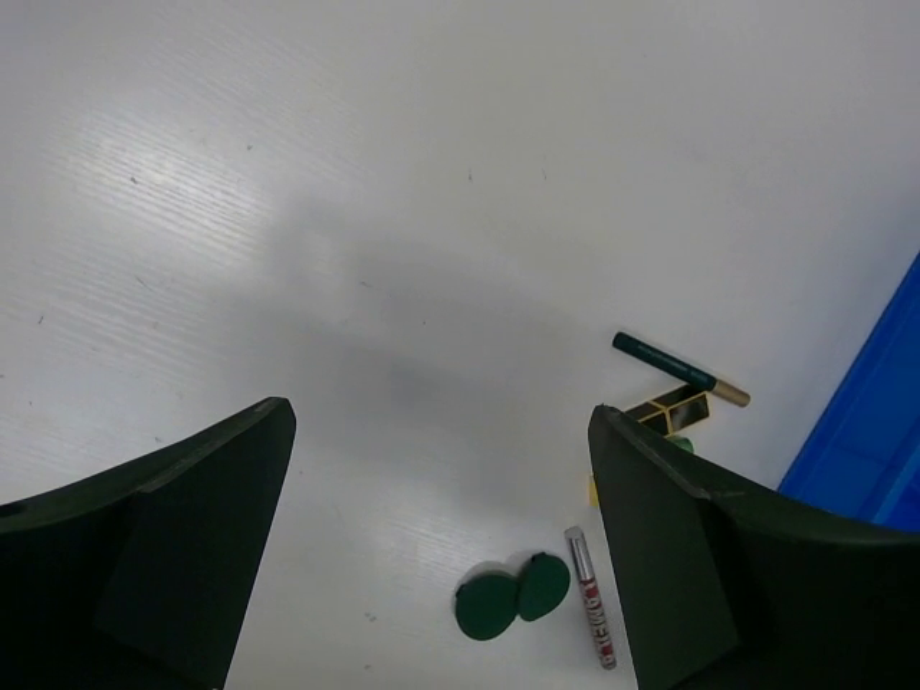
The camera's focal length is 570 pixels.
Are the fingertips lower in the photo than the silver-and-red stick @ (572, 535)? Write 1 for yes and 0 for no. 0
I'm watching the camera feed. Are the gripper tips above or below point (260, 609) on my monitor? above
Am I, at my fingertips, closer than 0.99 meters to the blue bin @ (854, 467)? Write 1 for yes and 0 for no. 1
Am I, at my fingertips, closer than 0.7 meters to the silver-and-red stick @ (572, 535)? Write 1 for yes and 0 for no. 1
